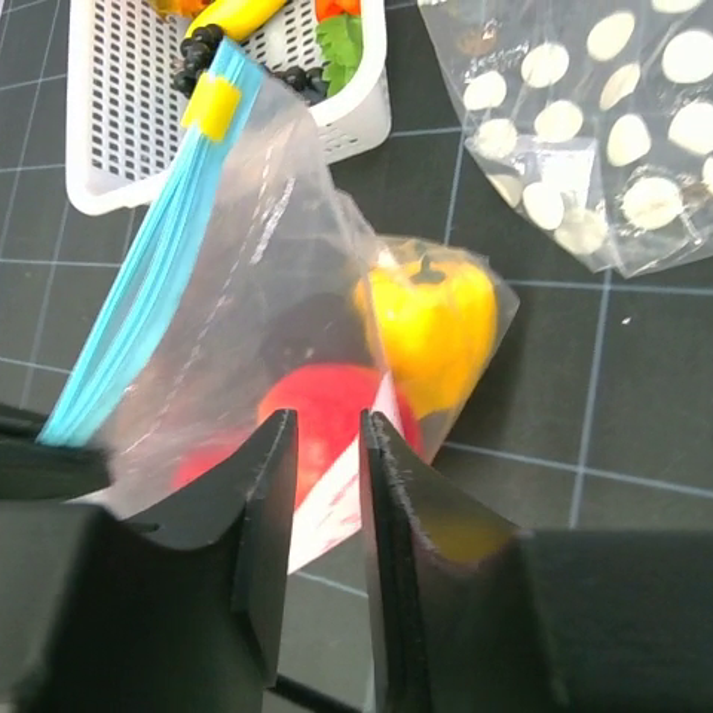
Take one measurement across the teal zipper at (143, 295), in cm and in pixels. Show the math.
Physical size ~ 12.3 cm
Edges: (74, 445), (252, 62)
Size in pixels = sqrt((252 - 74)**2 + (445 - 62)**2) = 422 px
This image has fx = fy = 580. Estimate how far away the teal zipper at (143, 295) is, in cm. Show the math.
Distance = focal length * physical size / size in pixels = 580 * 12.3 / 422 = 16.9 cm
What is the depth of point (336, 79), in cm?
43.6
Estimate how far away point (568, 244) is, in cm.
35.1
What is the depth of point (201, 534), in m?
0.071
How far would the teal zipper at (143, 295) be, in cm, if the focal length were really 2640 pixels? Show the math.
Distance = focal length * physical size / size in pixels = 2640 * 12.3 / 422 = 76.9 cm
